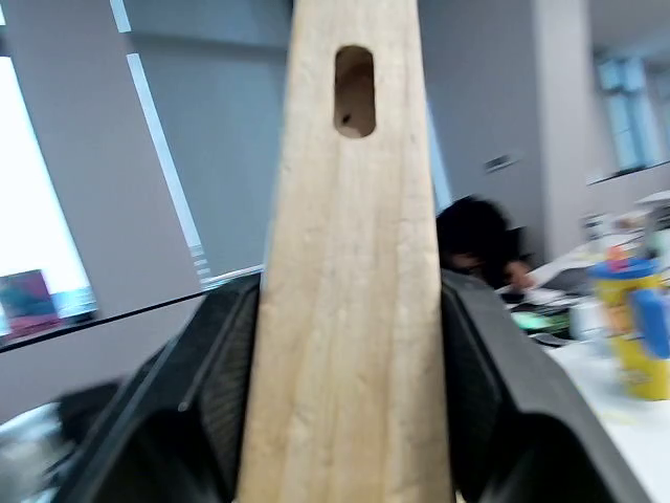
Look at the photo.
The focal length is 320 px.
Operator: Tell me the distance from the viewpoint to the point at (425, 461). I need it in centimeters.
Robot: ~6.4 cm.
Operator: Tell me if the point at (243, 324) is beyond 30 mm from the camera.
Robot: Yes.
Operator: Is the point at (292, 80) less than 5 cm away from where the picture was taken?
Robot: No.
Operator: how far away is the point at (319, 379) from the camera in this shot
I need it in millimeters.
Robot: ~68 mm.
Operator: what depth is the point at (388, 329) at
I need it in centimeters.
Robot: ~7.0 cm.
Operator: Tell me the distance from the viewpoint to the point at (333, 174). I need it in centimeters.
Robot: ~8.0 cm.
